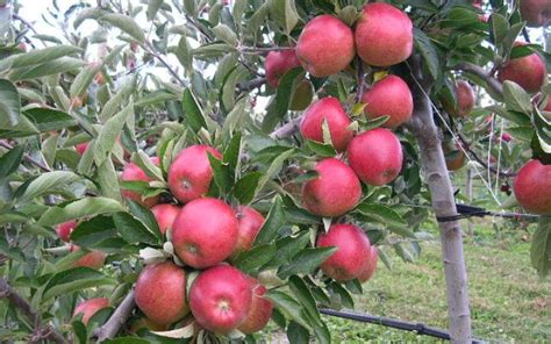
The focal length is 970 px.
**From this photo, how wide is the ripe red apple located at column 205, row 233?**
78 mm

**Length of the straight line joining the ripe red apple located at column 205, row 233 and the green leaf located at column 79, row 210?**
150 mm

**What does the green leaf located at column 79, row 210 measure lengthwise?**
92 mm

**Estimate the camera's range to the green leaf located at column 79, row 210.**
1072 mm

